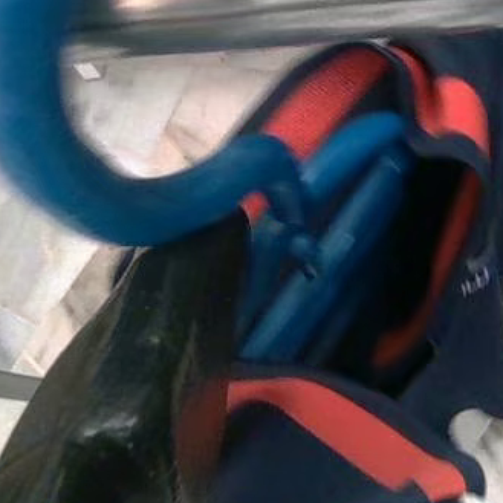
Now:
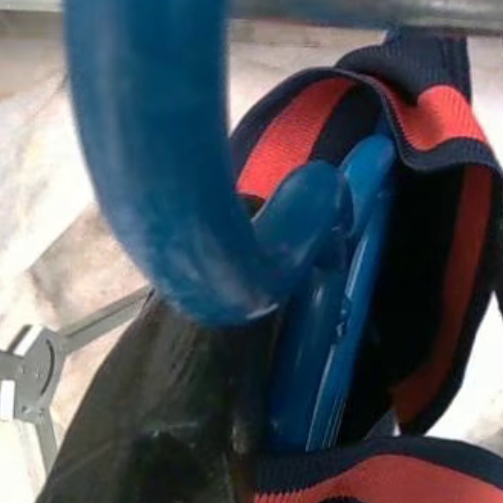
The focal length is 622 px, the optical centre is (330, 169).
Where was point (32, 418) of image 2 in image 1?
hidden
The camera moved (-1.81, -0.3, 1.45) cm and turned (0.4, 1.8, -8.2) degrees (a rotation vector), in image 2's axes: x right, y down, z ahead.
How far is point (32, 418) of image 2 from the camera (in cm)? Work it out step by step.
In image 1: hidden, so can't triangulate
Estimated depth ≈ 57.6 cm
